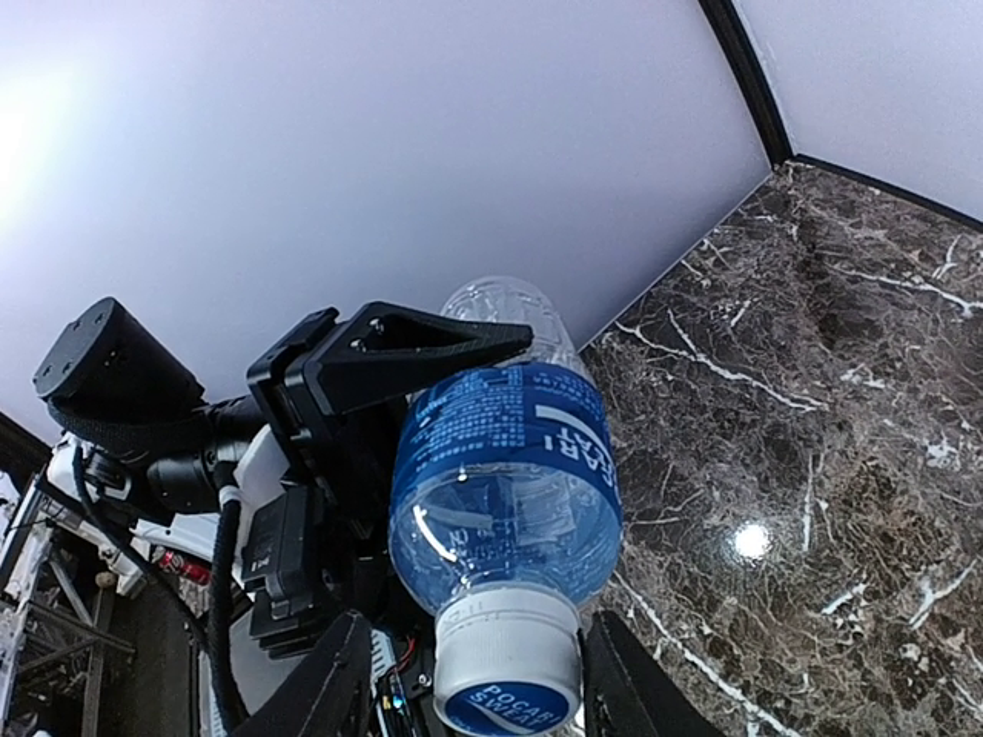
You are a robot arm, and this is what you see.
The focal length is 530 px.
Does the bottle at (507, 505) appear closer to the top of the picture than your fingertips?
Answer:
Yep
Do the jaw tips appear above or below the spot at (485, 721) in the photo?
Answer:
Above
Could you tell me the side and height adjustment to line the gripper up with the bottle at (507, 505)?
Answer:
Right by 0.007 m and up by 0.006 m
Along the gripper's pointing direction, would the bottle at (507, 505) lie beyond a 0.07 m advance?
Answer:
Nope
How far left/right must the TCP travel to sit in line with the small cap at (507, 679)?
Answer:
Right by 0.005 m
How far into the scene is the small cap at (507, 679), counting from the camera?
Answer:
0.083 m
